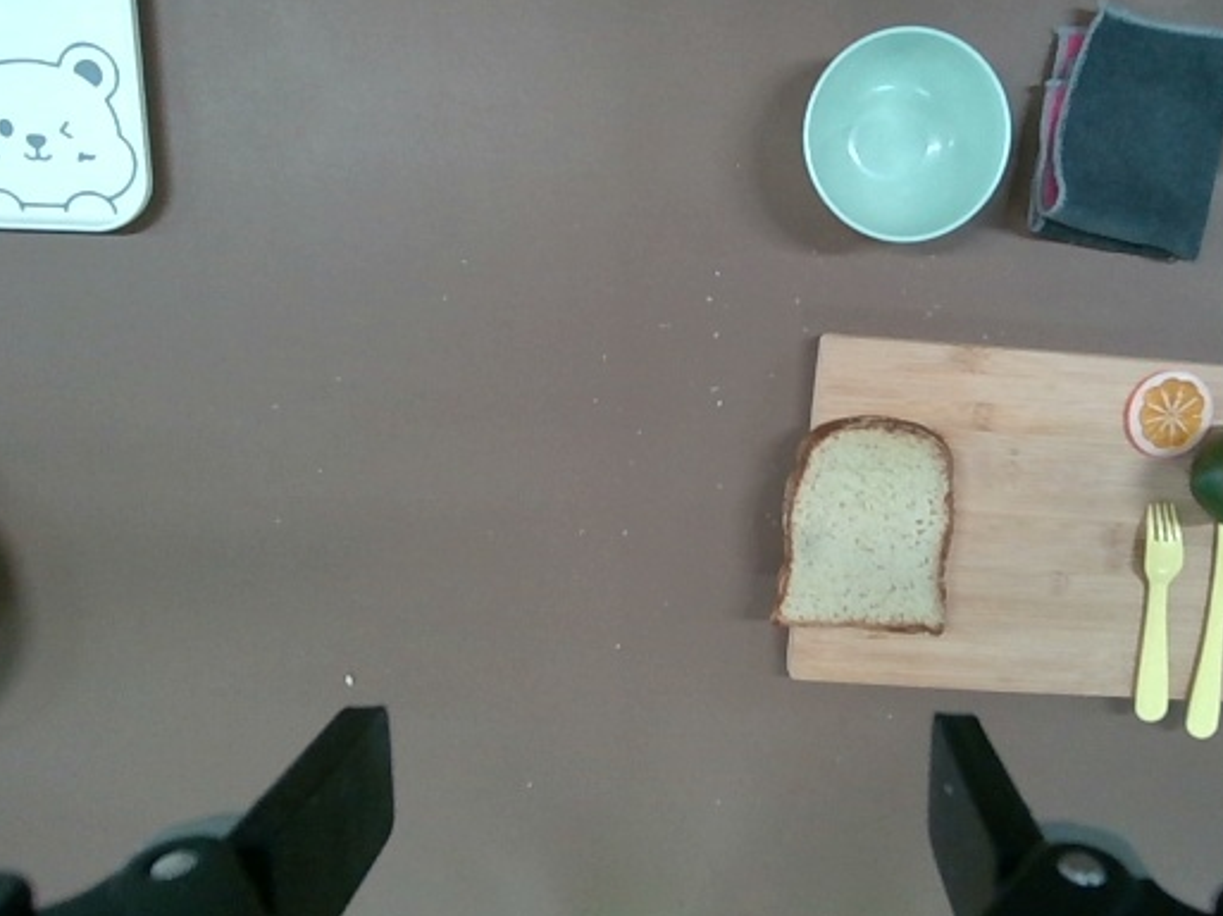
the blue bowl at pixel x=907, y=120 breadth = 0.12m
